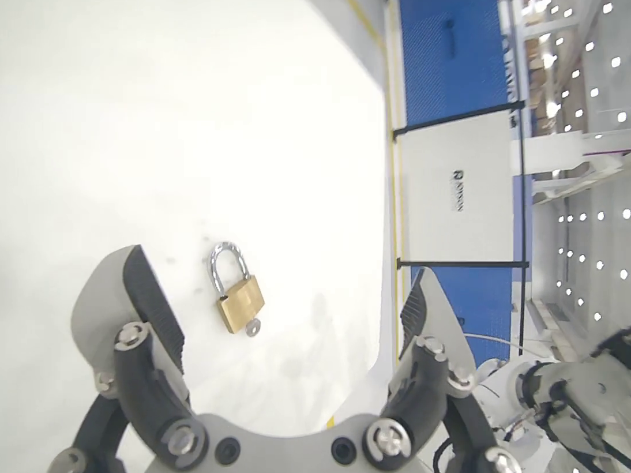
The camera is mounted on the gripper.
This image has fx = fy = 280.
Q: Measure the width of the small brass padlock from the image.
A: 4.0 cm.
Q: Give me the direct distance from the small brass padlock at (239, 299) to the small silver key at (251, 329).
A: 4.6 cm.
